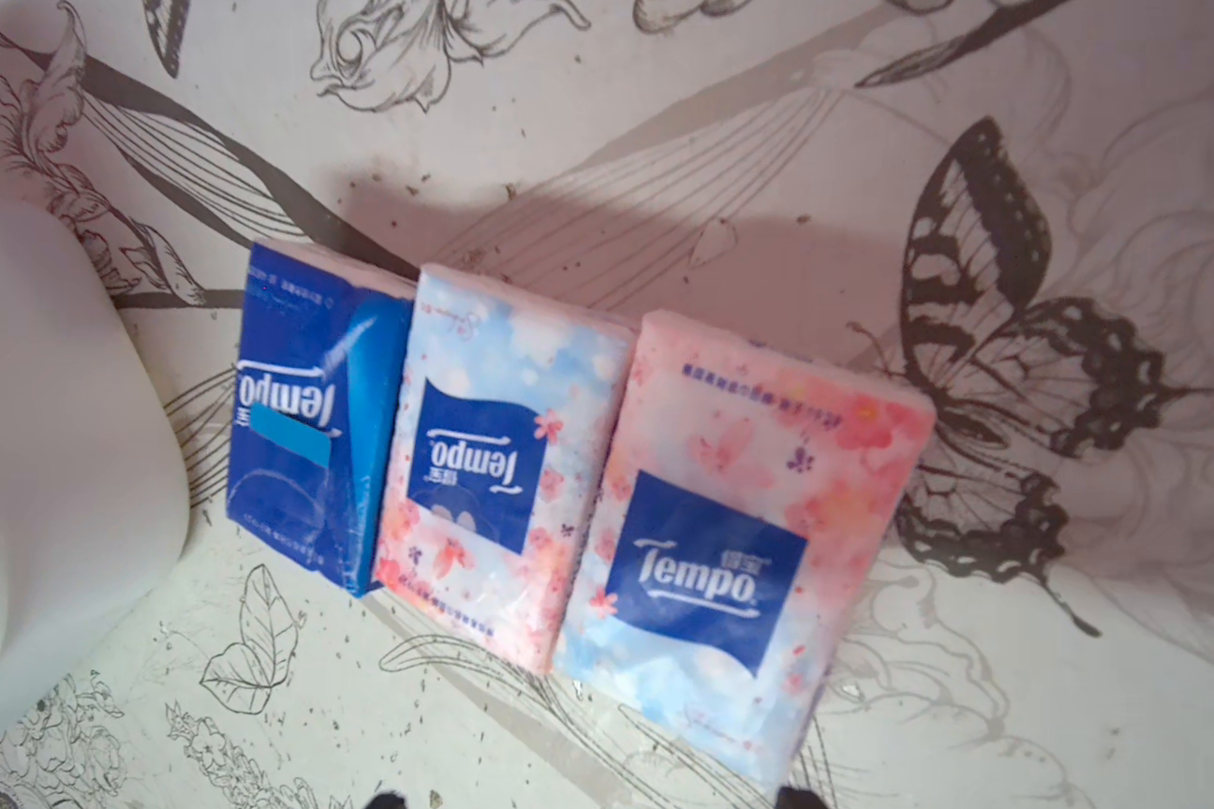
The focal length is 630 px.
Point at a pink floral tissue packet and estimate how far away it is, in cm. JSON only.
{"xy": [766, 448], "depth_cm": 11.0}
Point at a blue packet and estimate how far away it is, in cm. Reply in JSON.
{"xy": [329, 312], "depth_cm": 14.8}
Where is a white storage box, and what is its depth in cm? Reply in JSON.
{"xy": [41, 394], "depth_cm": 18.4}
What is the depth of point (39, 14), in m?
0.225
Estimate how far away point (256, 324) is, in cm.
15.8
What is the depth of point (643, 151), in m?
0.140
